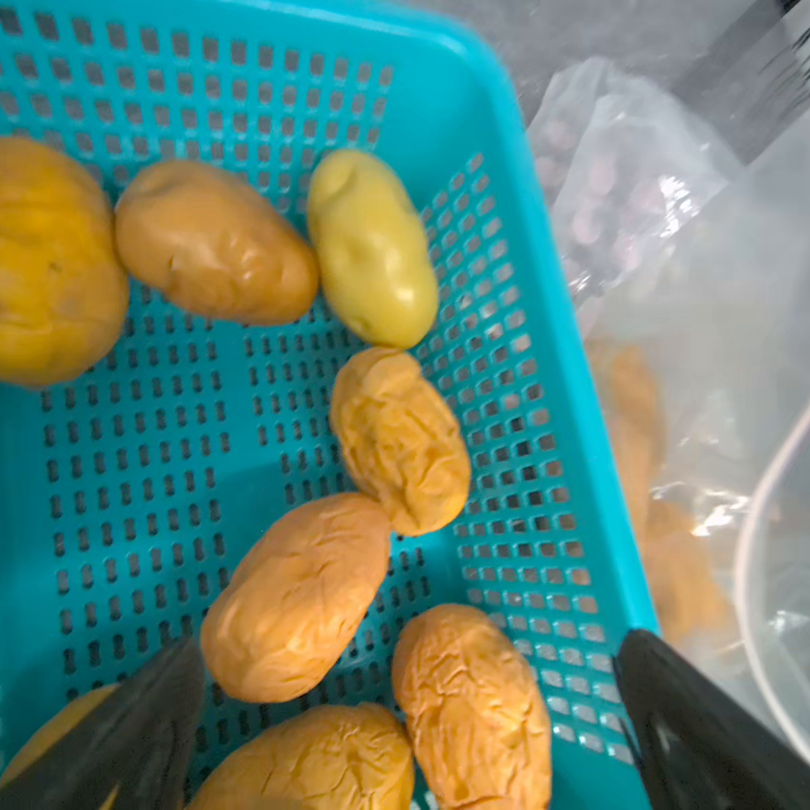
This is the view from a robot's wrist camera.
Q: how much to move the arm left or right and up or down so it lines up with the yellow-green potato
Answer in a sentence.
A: Aiming the tool tip at the yellow-green potato without moving forward requires 1.6 centimeters left and 5.7 centimeters up.
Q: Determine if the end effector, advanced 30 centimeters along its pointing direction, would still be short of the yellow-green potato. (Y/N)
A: N
